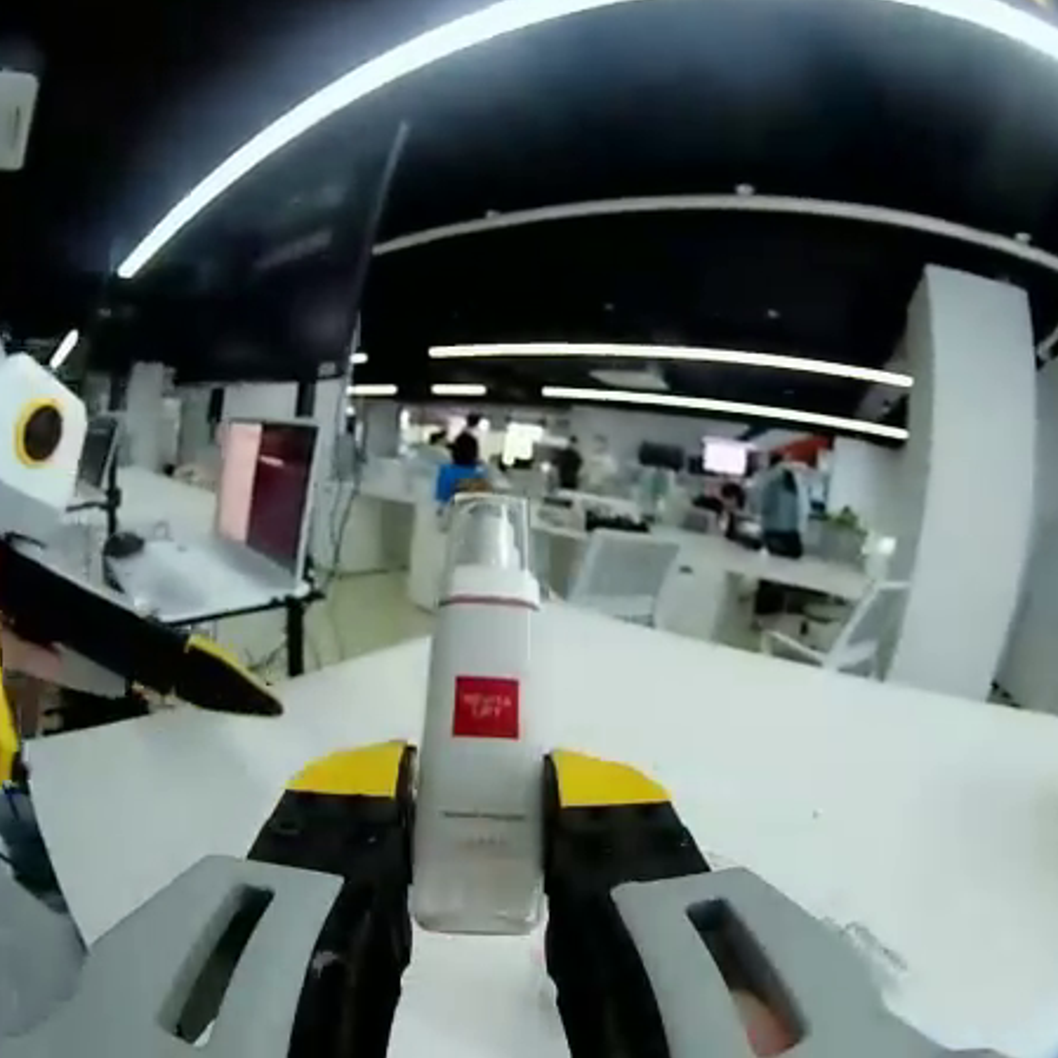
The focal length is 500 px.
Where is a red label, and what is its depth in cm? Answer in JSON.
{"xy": [484, 698], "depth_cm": 10.7}
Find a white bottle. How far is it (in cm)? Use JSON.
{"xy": [479, 828], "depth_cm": 8.9}
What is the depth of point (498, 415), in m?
5.666
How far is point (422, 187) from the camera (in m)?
2.673
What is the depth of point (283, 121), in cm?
154.0
